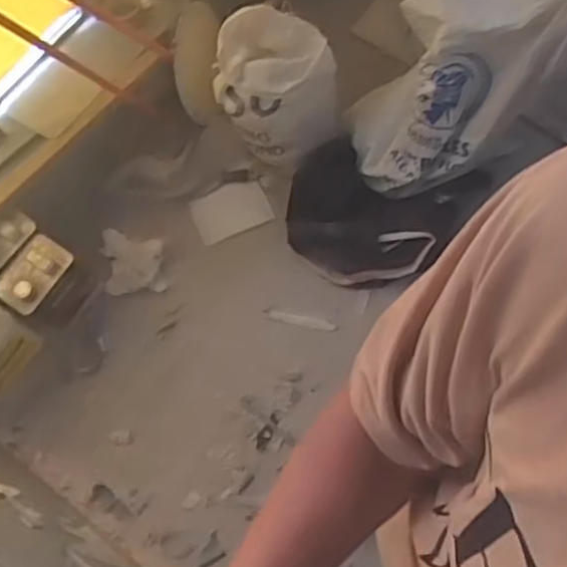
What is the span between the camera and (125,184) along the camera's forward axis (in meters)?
1.601

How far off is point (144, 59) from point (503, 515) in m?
1.368

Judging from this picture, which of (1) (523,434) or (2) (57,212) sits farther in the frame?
(2) (57,212)

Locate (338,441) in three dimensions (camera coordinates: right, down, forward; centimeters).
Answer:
(4.1, 11.6, 54.0)

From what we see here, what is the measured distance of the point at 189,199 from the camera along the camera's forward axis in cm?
168.2

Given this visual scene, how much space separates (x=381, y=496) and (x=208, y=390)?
1081 mm

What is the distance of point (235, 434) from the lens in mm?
1596

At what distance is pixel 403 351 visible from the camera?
1.522 ft

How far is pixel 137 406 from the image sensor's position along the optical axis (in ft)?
5.286

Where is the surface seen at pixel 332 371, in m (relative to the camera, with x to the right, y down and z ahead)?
(0.107, 0.192, 1.594)

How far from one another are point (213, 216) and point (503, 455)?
4.535ft

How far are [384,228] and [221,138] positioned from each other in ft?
1.430

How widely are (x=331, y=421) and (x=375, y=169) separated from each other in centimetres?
106.3

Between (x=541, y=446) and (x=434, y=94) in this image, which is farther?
(x=434, y=94)

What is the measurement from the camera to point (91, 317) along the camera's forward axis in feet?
5.306

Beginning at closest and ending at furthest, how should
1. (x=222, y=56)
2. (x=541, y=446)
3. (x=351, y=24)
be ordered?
(x=541, y=446) → (x=222, y=56) → (x=351, y=24)

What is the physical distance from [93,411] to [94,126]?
2.000ft

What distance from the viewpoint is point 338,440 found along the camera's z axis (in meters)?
0.540

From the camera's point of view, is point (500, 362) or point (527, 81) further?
point (527, 81)

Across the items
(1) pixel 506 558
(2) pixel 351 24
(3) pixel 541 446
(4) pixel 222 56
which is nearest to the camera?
(3) pixel 541 446

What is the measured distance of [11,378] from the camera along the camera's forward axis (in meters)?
1.540

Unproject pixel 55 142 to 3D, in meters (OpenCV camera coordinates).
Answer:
(-0.474, -0.295, 1.525)

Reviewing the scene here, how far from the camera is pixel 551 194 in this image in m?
0.294
